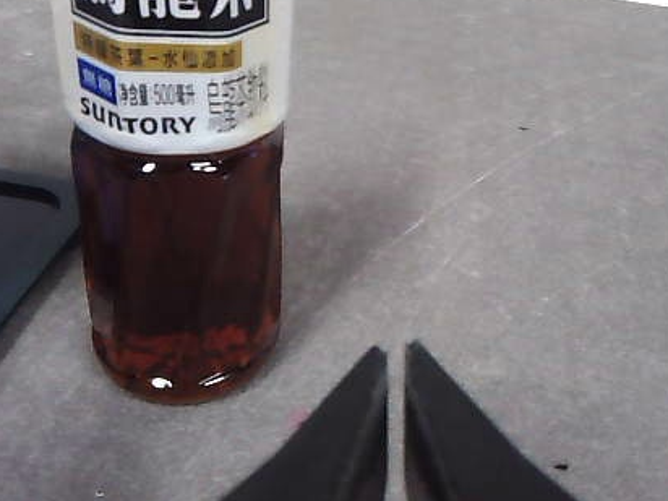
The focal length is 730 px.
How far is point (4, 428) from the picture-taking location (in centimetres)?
24.4

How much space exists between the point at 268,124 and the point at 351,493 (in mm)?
138

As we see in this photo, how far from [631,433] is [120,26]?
21.5 centimetres

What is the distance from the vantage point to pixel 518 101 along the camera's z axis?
45.9 cm

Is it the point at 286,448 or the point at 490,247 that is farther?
the point at 490,247

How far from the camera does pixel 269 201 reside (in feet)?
0.74

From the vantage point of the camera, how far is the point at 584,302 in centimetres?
31.3

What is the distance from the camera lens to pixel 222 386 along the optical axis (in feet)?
0.84

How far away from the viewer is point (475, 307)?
30.5cm

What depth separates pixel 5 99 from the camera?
1.305 feet

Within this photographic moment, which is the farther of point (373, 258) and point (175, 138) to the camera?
point (373, 258)

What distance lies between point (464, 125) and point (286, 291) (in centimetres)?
18.2

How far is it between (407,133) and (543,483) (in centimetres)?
34.5

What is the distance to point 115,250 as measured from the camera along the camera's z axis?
22.0 cm

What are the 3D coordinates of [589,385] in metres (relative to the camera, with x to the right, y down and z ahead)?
(0.097, 0.051, 0.278)

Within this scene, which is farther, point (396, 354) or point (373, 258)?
point (373, 258)

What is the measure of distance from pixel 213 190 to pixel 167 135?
0.073 feet

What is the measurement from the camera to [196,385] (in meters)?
0.25

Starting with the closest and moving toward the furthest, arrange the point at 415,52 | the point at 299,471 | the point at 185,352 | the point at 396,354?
the point at 299,471 < the point at 185,352 < the point at 396,354 < the point at 415,52

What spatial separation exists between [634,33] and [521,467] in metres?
0.58

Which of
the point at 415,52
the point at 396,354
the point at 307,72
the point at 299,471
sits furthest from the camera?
the point at 415,52

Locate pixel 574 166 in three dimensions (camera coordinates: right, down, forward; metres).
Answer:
(0.136, -0.047, 0.401)

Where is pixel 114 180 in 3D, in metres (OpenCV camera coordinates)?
(-0.059, -0.019, 0.204)
